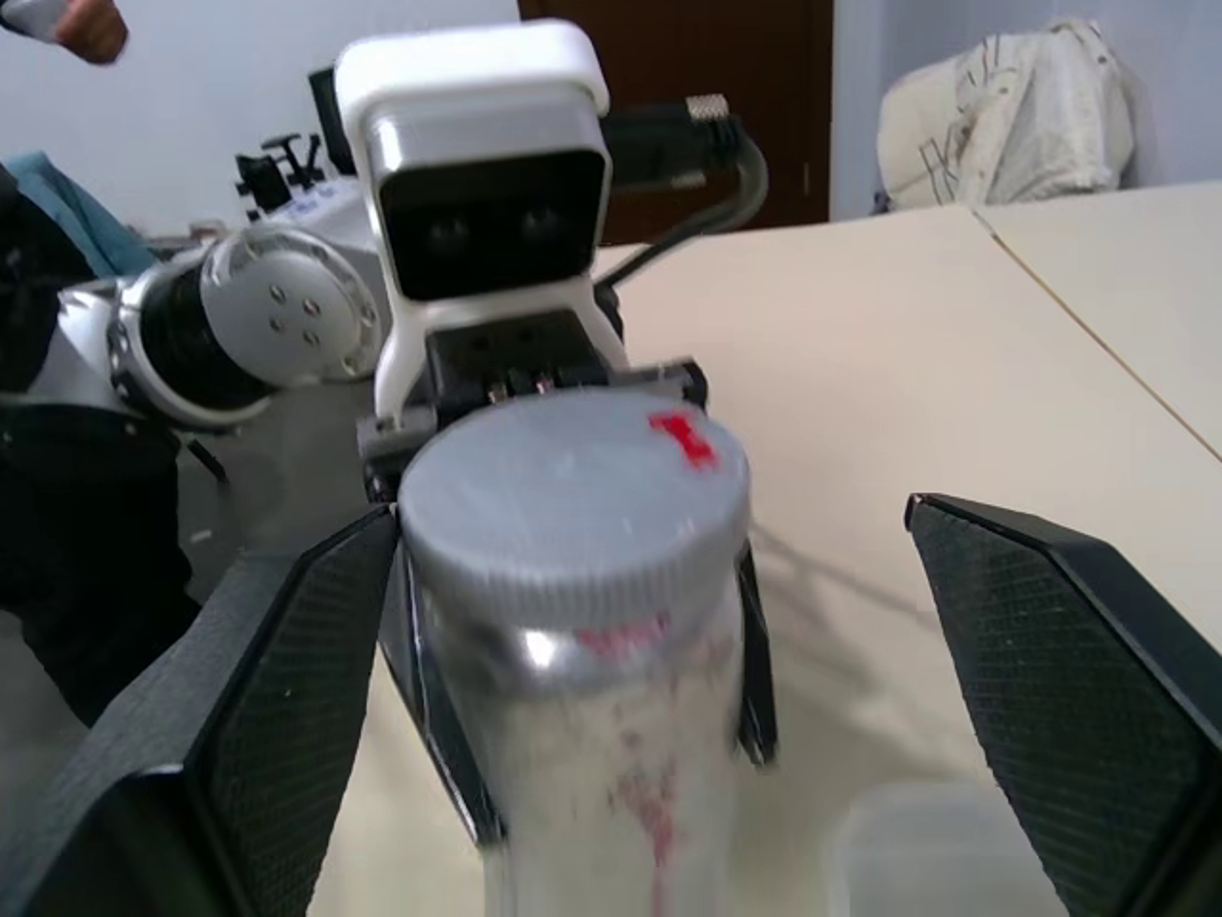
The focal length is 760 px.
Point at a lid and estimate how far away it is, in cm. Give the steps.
Position in the image: (575, 501)
Opposite edges: (401, 510), (747, 510)
Span in pixels = 747 - 401 = 346 px
Physical span ≈ 4.3 cm
Distance = focal length · physical span / span in pixels = 760 · 4.3 / 346 = 9.4 cm
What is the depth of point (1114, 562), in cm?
7.2
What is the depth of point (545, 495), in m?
0.095
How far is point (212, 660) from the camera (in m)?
0.062
